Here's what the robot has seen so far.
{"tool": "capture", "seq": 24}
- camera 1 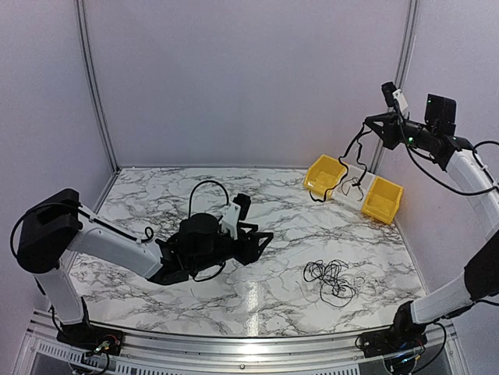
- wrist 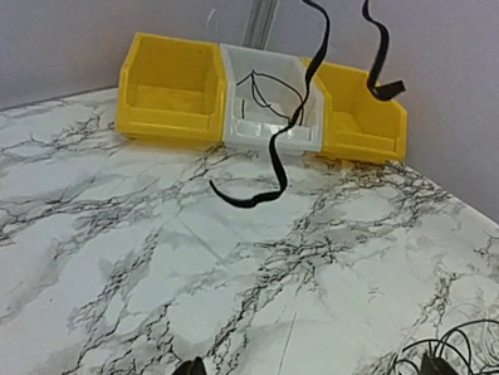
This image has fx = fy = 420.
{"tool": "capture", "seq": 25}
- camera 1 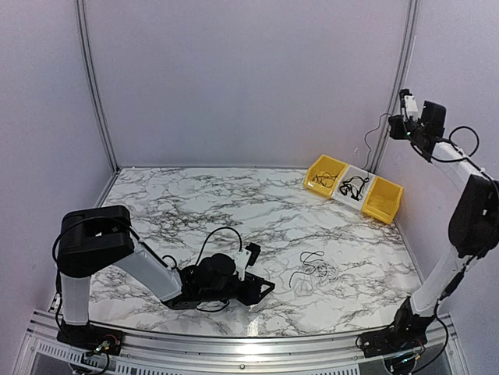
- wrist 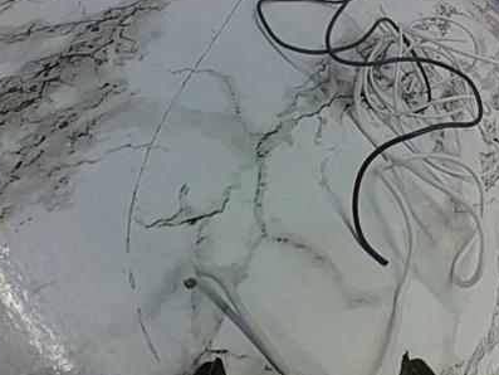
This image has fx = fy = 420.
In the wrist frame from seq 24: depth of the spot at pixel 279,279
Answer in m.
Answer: ~0.358 m
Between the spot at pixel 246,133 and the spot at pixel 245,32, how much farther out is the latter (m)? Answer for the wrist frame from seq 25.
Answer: ~0.027 m
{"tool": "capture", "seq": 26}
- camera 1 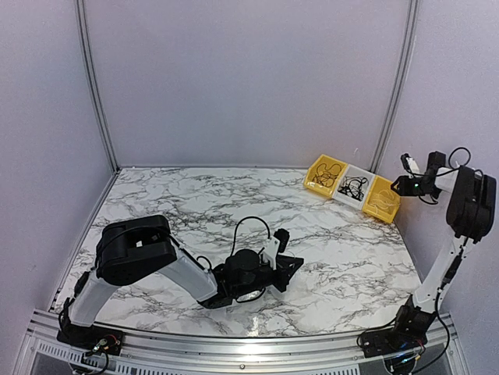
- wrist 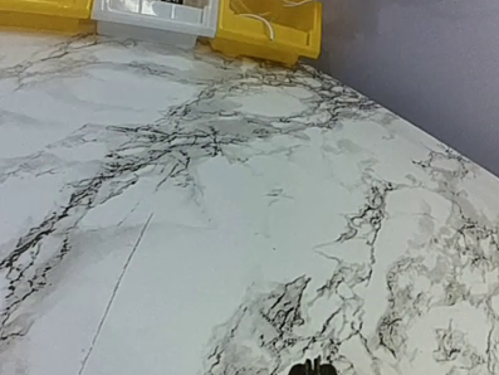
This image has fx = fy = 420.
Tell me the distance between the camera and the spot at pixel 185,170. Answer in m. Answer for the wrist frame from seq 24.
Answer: ~0.458 m
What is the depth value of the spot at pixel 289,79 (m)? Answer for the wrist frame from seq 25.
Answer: ~0.172 m
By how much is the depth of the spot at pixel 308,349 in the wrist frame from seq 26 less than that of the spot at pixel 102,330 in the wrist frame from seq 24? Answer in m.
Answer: 0.104 m
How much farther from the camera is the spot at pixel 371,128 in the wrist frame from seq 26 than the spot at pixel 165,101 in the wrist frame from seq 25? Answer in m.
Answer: 0.251 m
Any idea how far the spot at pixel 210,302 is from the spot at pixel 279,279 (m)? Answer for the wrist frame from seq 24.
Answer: ~0.066 m
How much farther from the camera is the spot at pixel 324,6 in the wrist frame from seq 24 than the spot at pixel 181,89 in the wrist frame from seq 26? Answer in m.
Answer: 0.318 m
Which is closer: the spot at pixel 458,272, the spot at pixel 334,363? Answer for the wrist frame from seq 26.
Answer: the spot at pixel 334,363
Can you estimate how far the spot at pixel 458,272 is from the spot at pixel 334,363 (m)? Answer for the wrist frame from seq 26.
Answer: ~0.127 m
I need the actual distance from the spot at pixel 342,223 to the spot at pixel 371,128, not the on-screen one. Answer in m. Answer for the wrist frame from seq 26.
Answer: ~0.164 m
